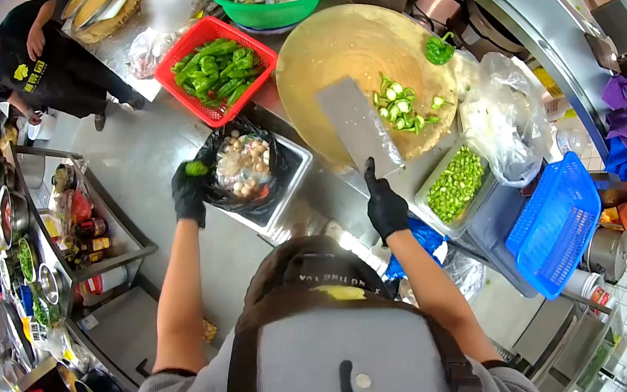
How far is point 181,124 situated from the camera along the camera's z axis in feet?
4.795

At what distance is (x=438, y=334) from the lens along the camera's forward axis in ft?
0.676

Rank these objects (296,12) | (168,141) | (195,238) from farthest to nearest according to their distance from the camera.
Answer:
(168,141), (296,12), (195,238)

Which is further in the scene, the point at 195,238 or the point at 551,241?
the point at 551,241

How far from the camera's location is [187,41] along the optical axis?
0.577m

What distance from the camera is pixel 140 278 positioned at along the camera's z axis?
1.327 meters

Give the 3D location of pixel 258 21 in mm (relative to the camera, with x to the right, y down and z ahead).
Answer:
(-159, -489, 595)

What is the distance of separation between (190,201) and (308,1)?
23.87 inches

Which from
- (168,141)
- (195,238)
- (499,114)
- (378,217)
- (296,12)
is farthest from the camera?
(168,141)

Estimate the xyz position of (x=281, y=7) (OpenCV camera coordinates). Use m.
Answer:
(-0.096, -0.527, 0.583)

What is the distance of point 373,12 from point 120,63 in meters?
0.821

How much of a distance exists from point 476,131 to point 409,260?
0.427 metres

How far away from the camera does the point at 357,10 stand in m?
0.559

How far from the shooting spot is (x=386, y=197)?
48.7 centimetres

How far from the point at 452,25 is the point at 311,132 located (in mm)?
747

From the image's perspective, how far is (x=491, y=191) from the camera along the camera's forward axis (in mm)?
607

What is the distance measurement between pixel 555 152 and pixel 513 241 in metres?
0.628

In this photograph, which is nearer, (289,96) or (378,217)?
(378,217)

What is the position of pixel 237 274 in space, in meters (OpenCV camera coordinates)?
(-0.482, 0.481, 1.535)

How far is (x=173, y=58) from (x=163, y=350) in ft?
2.314

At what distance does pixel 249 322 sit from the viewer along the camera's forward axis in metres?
0.227

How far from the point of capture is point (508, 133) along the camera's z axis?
534 millimetres
